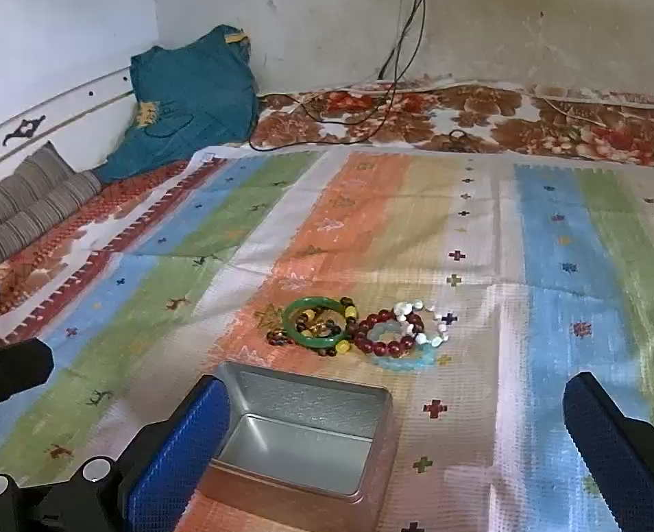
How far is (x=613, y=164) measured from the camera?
670mm

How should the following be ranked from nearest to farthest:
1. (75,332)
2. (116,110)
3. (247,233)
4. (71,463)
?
1. (71,463)
2. (75,332)
3. (247,233)
4. (116,110)

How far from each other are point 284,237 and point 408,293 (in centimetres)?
21.5

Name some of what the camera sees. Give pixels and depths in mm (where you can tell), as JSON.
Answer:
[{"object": "dark red bead bracelet", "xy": [390, 332]}, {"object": "striped cloth", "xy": [644, 264], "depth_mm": 423}, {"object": "white bead bracelet", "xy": [428, 322]}, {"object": "green bangle", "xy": [315, 329]}]

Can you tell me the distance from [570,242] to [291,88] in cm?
96.5

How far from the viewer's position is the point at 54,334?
47.6 cm

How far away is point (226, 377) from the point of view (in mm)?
322

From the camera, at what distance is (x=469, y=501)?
24.0 centimetres

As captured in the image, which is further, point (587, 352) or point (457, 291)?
point (457, 291)

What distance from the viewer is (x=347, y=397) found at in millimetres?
292

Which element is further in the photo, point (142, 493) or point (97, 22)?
point (97, 22)

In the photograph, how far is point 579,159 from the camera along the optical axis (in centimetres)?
71.1

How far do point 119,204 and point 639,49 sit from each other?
126.4 centimetres

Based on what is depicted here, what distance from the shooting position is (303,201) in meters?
0.677

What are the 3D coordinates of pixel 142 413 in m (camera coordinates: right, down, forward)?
(-0.179, 0.135, 0.356)

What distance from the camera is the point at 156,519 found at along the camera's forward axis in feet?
0.236

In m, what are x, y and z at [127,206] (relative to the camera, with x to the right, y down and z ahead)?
(-0.422, -0.122, 0.807)

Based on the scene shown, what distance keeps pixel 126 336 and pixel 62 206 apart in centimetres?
53.9
